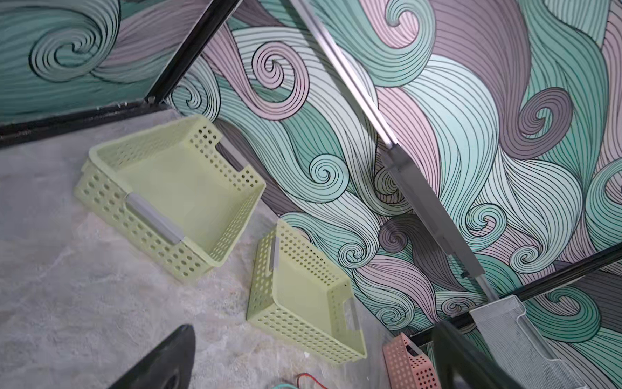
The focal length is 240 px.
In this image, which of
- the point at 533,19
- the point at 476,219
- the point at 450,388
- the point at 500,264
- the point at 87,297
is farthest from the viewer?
the point at 500,264

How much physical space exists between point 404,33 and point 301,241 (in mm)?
516

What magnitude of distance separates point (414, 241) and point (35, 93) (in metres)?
0.901

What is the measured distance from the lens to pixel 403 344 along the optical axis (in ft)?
2.362

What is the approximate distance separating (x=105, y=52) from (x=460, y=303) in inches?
46.73

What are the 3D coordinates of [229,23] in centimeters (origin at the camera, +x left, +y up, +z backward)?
(18.7, 36.9, -54.8)

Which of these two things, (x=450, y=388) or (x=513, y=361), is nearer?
(x=450, y=388)

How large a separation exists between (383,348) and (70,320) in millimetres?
780

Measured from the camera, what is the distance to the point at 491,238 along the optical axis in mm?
755

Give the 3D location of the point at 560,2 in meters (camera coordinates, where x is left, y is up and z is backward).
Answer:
(-0.533, 0.383, -0.499)

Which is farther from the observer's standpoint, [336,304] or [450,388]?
[336,304]

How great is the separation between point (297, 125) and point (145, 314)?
1.633ft

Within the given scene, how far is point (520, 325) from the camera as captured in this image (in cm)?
71.2

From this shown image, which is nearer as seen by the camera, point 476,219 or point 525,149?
point 525,149

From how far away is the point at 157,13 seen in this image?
1.313ft

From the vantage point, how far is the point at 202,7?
1.598ft

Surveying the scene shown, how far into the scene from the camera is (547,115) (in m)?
0.594

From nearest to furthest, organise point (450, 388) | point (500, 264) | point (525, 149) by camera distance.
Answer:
point (450, 388) → point (525, 149) → point (500, 264)

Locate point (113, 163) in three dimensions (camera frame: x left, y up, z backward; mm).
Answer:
(288, 43, -348)

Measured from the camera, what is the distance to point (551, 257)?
0.773 meters

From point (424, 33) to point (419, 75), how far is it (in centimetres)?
8.0

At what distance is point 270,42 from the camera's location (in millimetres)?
562

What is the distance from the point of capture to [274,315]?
1.324 feet
